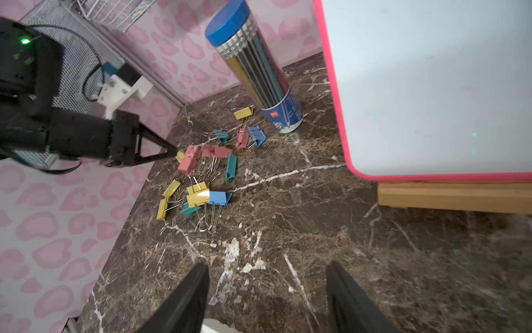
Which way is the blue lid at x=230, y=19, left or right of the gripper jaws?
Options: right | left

left

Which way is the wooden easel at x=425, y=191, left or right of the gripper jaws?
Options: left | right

right

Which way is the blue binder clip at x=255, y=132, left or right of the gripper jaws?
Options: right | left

left

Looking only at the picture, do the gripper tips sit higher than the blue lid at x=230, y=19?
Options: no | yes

no

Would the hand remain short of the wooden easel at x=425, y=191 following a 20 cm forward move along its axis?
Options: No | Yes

No

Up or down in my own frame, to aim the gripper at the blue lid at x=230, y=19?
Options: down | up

up

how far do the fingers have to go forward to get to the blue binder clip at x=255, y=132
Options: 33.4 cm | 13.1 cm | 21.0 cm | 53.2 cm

33.4 cm

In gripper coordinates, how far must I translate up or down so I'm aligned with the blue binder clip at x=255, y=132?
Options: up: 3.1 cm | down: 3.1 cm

down: 3.1 cm

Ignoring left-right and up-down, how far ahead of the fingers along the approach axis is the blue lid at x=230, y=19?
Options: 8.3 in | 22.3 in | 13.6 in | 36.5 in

8.3 in

